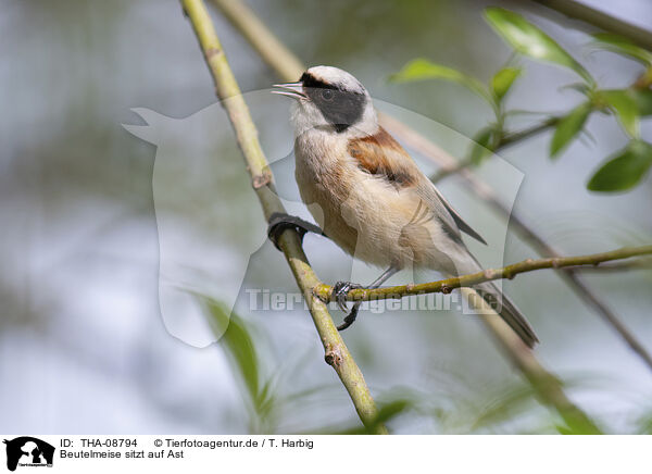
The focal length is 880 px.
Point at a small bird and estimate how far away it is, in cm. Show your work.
Location: (375, 191)
Edges: (284, 85), (529, 346)
Apparent span = √((529 − 284)² + (346 − 85)²) = 358 px
Real span ≈ 10.5 cm
Distance from the camera = focal length × real span / apparent span = 880 × 10.5 / 358 = 25.8 cm
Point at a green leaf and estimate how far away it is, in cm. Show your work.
Location: (238, 348)
Edges: (210, 298), (262, 410)
Apparent span = √((262 − 210)² + (410 − 298)²) = 123 px
Real span ≈ 3.3 cm
Distance from the camera = focal length × real span / apparent span = 880 × 3.3 / 123 = 23.6 cm
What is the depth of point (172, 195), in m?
0.270
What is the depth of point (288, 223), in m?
0.253
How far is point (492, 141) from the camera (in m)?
0.235
